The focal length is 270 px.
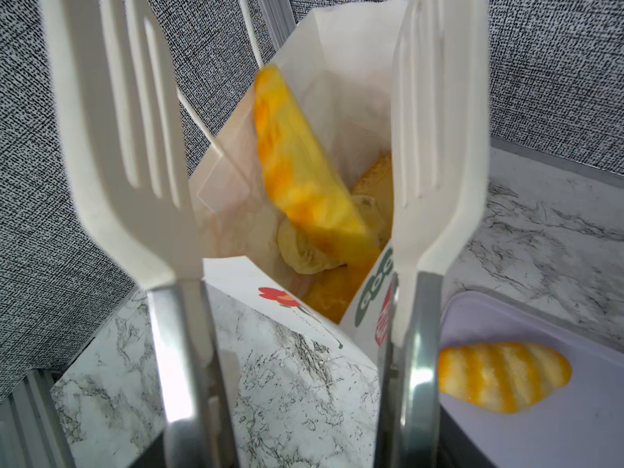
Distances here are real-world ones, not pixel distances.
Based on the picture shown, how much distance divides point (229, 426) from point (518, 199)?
1.438 feet

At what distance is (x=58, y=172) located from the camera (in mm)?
394

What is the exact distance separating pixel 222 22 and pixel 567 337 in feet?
2.123

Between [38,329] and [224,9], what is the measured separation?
1.965 ft

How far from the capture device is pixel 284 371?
1.187ft

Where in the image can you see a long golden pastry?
(302, 160)

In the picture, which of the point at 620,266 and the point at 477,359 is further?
the point at 620,266

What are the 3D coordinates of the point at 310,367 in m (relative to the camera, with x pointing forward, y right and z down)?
(0.355, -0.001, 0.160)

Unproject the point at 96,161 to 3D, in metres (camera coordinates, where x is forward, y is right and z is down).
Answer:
(0.047, -0.037, -0.012)

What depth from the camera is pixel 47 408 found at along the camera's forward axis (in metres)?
0.441

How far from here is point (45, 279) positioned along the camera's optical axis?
0.440 m

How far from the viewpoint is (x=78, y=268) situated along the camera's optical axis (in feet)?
1.537

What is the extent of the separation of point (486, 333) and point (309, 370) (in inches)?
8.43

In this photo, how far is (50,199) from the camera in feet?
1.314

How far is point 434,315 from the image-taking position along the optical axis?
0.214 ft

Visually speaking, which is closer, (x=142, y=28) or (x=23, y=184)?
(x=142, y=28)

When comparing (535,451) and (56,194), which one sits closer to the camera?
(535,451)

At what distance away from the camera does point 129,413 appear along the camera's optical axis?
39.9 centimetres
